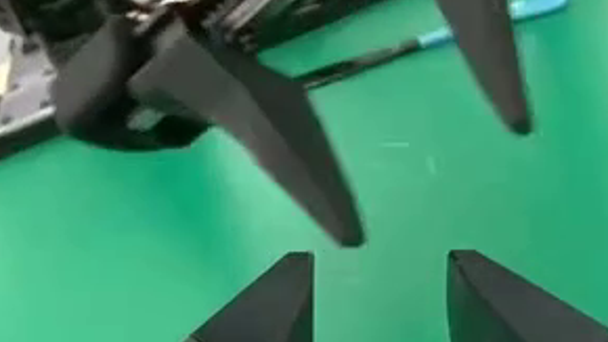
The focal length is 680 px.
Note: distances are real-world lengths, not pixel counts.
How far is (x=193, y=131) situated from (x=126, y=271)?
0.156 metres

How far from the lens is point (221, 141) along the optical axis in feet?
1.470

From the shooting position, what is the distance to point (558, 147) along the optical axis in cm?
34.7

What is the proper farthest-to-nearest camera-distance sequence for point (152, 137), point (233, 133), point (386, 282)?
point (386, 282) → point (152, 137) → point (233, 133)

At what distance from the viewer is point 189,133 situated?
0.255m

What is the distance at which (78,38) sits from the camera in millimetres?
501

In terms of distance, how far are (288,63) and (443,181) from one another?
18.3cm

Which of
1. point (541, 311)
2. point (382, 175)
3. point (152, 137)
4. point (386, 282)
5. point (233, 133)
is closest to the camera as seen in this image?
point (541, 311)

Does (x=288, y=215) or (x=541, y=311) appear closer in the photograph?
(x=541, y=311)

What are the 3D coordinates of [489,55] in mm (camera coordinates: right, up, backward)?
(46, 29, -167)

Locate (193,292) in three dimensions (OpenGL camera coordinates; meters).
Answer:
(-0.056, -0.062, -0.352)

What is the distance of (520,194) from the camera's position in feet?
1.087

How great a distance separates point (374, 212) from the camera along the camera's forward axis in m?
0.355

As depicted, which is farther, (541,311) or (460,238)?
(460,238)

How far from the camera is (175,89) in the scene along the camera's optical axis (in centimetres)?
20.1

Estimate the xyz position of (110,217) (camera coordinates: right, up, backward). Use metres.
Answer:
(-0.119, -0.028, -0.423)

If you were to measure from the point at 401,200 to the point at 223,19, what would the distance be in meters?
0.173

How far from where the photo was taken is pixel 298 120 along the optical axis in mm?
210

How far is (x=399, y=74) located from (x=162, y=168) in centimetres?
16.6

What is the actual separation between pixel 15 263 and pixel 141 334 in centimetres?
12.3

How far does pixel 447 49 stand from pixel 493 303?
14.94 inches

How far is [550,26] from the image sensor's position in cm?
42.9
